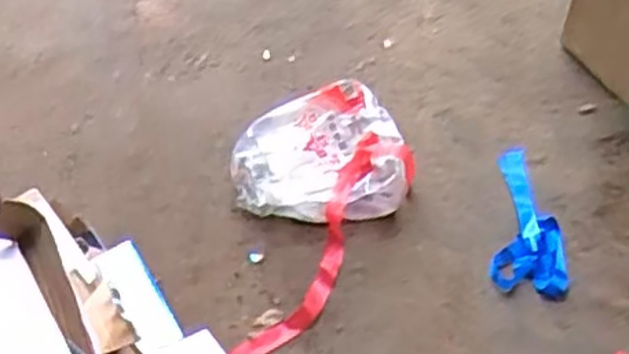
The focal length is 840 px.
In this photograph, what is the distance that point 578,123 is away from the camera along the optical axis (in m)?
1.551

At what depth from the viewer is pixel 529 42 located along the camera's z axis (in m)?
1.624

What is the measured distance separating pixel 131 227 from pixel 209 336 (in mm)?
309

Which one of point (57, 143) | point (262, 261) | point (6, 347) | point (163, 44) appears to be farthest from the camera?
point (163, 44)

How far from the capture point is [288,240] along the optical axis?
1414 mm

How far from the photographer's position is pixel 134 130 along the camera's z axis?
1.455 meters

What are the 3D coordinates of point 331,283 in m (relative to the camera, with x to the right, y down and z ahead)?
(0.027, 0.170, 1.357)

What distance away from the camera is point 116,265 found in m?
1.293

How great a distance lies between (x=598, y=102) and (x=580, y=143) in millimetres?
94

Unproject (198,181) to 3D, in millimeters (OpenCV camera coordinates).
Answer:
(-203, 7, 1485)

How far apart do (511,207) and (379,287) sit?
271mm

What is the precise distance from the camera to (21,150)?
1.582 metres

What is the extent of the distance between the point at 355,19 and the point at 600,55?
480 mm

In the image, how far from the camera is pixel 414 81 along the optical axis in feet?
5.227

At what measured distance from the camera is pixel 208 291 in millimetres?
1365

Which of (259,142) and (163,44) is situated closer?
(259,142)

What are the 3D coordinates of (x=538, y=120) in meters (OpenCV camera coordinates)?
(0.412, -0.104, 1.545)

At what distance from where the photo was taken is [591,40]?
156.9 centimetres

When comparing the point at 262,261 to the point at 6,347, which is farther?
the point at 262,261

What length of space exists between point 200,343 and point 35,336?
23.4 cm

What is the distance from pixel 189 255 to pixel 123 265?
145mm

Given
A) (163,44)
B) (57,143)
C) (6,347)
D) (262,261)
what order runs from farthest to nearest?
(163,44) > (57,143) > (262,261) > (6,347)

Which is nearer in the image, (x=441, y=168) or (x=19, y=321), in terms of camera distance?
(x=19, y=321)
